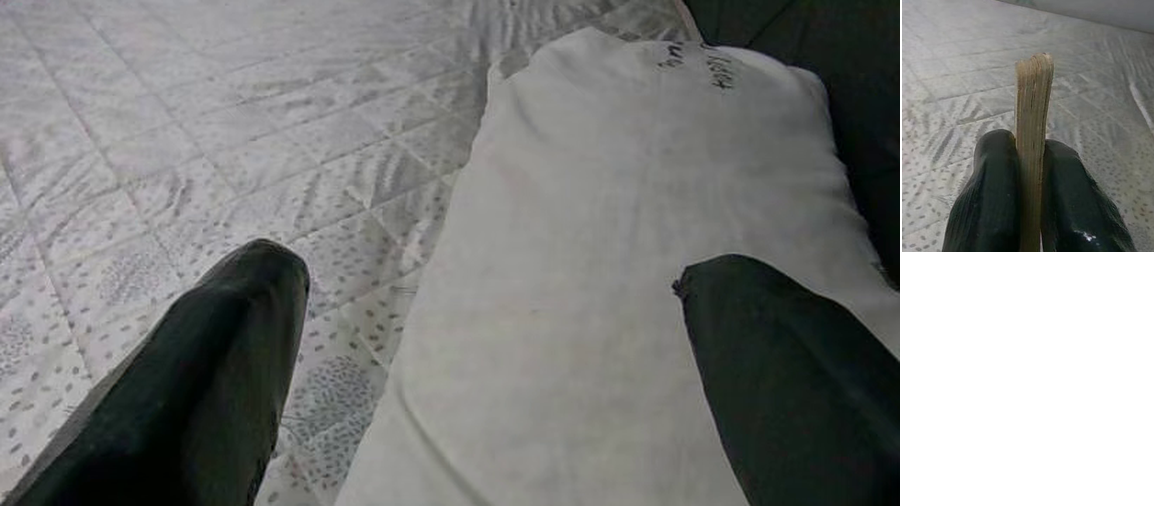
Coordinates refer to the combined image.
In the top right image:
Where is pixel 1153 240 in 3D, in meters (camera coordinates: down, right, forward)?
(0.191, 0.209, 0.479)

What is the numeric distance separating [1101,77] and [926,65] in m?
0.52

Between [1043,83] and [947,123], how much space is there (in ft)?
1.74

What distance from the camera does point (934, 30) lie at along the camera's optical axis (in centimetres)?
91.5

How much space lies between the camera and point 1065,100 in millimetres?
744

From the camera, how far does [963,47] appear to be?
860 millimetres

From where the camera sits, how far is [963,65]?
0.78 m

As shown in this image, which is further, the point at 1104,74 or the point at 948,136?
the point at 1104,74

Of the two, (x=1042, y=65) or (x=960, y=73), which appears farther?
(x=960, y=73)

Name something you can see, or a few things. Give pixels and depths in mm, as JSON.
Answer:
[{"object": "book", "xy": [1032, 136], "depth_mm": 84}]

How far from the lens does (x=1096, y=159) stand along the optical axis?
59.9 cm

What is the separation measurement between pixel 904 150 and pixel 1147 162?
1.674ft

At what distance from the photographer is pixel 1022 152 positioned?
8.4cm

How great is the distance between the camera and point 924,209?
16.64 inches

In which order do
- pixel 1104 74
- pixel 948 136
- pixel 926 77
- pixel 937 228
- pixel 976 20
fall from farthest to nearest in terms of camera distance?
pixel 976 20, pixel 1104 74, pixel 926 77, pixel 948 136, pixel 937 228

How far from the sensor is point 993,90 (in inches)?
28.04

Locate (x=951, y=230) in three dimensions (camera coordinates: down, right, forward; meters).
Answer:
(0.026, -0.019, 0.068)

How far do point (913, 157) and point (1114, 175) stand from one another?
0.40 m
